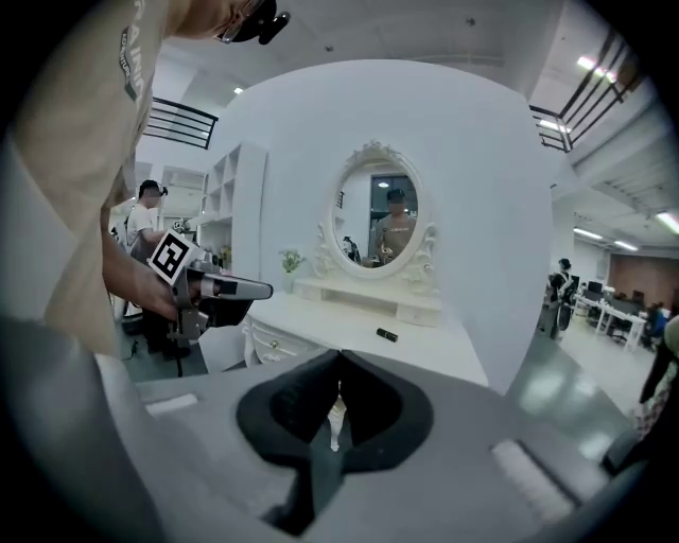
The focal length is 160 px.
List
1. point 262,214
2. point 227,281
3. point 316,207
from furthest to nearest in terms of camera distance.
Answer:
point 262,214 → point 316,207 → point 227,281

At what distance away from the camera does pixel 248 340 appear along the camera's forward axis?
67.8 cm

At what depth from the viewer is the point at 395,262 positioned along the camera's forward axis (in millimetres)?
711

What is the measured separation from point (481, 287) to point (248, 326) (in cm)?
105.8

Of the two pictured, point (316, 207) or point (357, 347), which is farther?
point (316, 207)

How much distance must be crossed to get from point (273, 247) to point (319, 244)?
482 millimetres

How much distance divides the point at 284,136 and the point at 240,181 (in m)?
0.52

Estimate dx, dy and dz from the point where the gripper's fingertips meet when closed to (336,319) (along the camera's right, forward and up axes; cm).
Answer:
(-1.3, 51.2, -14.8)

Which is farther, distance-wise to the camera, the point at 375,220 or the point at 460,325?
the point at 375,220

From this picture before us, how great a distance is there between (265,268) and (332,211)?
743 millimetres

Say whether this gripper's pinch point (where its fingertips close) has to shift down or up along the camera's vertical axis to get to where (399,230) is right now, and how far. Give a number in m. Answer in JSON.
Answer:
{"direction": "up", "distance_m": 0.239}

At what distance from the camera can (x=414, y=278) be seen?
2.195 feet

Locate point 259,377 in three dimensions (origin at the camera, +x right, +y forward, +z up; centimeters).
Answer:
(-3.8, 6.0, -4.9)

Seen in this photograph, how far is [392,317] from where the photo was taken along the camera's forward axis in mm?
661

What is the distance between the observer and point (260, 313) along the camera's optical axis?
60.8cm

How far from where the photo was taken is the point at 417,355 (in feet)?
1.32

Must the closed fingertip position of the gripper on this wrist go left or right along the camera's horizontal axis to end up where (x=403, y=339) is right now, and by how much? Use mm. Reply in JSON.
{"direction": "right", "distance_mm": 214}

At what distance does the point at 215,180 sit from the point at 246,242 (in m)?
0.79

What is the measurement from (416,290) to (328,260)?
0.48 m

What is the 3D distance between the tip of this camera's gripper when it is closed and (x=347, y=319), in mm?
540

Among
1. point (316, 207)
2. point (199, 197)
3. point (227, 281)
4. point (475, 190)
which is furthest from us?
point (199, 197)

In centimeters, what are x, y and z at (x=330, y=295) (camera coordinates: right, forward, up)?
(-5.9, 82.3, -13.6)

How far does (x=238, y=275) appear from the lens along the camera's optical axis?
109.3cm

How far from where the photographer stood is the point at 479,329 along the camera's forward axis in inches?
22.35

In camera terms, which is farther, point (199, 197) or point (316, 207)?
point (199, 197)

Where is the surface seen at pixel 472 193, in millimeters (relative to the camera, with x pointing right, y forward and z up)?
(563, 535, 327)

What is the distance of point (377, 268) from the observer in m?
0.76
